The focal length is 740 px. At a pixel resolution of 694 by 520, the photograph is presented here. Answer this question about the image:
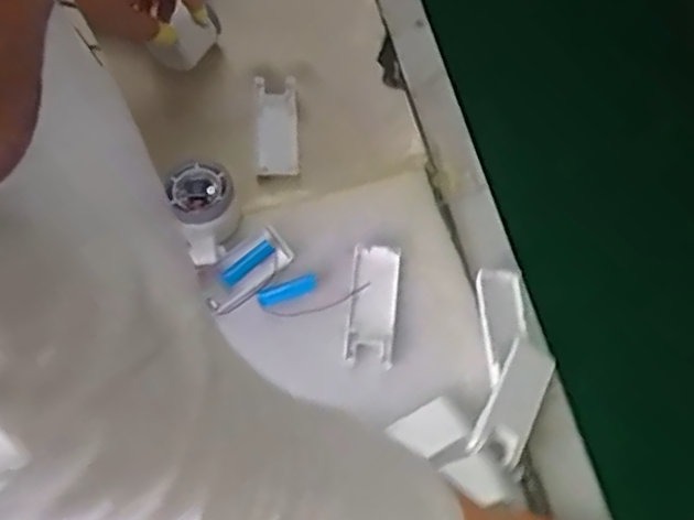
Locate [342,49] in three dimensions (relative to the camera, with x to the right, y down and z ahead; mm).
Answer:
(-5, -201, 706)

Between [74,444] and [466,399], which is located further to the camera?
[466,399]

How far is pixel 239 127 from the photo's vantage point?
66.2 cm

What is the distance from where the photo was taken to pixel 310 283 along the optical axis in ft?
2.00

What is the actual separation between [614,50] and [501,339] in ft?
1.39

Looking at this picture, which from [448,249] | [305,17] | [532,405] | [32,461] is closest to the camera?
[32,461]

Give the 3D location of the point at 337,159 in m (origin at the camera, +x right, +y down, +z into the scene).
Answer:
(-0.008, -0.090, 0.665)

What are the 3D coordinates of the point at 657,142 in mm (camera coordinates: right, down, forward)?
(331, -125, 792)

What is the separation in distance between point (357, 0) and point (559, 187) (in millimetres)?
325

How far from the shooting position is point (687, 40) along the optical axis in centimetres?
77.2

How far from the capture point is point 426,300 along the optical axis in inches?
23.94

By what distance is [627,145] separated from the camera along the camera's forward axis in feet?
2.68

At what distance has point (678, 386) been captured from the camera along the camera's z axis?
0.81m

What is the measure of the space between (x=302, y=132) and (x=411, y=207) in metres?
0.12

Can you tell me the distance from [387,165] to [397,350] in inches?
6.78

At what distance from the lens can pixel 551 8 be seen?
2.910 ft

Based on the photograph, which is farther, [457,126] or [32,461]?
[457,126]

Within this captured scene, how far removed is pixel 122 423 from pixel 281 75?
1.705 feet

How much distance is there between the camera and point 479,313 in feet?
1.97

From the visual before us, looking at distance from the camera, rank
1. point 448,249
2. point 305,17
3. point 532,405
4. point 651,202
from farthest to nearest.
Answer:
point 651,202 > point 305,17 > point 448,249 > point 532,405

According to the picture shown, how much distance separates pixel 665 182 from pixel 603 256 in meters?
0.11

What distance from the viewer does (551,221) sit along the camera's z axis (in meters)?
0.88

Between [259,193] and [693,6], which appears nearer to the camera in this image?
[259,193]
